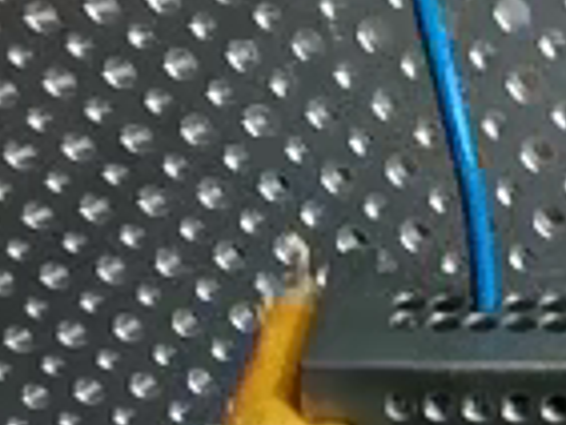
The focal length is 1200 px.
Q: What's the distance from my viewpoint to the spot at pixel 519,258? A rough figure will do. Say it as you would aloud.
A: three hundred thirty-nine millimetres
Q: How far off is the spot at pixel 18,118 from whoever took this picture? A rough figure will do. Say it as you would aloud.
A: three hundred eighty-seven millimetres
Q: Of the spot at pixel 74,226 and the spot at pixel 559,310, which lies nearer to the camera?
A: the spot at pixel 559,310
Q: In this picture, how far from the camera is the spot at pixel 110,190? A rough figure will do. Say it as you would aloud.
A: three hundred eighty-three millimetres
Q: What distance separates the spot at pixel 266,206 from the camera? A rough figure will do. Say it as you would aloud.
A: three hundred sixty-four millimetres
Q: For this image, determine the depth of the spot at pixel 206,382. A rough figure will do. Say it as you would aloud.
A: three hundred ninety-five millimetres
